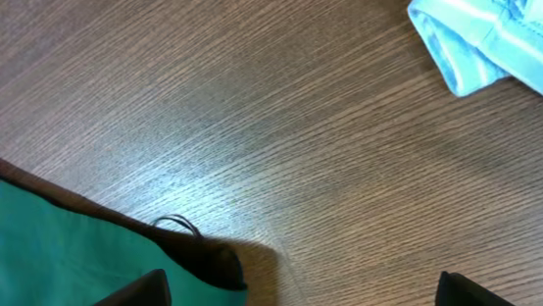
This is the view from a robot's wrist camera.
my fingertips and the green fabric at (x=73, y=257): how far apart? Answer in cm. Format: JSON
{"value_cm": 25.0}
